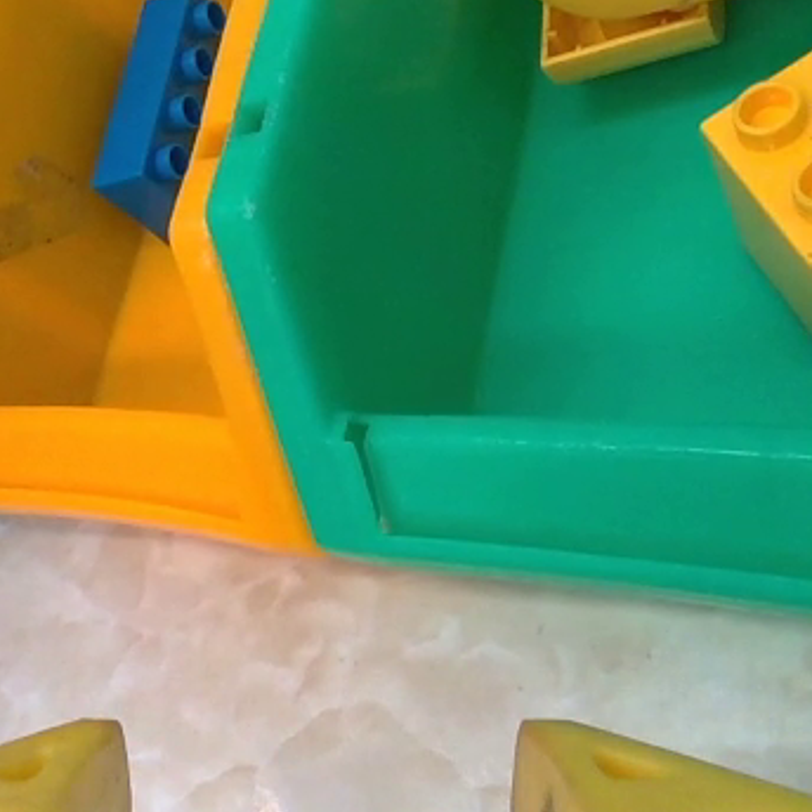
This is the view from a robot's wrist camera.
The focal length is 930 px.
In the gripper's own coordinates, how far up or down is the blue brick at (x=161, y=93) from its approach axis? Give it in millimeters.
up by 43 mm

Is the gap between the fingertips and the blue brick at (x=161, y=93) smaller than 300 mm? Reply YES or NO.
YES

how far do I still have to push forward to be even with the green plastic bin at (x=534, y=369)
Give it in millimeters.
104 mm

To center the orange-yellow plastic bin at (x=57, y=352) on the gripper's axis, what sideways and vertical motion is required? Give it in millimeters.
left by 71 mm, down by 23 mm

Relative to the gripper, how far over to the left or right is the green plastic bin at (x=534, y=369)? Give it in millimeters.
right by 44 mm

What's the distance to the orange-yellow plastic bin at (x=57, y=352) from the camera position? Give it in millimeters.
256 mm

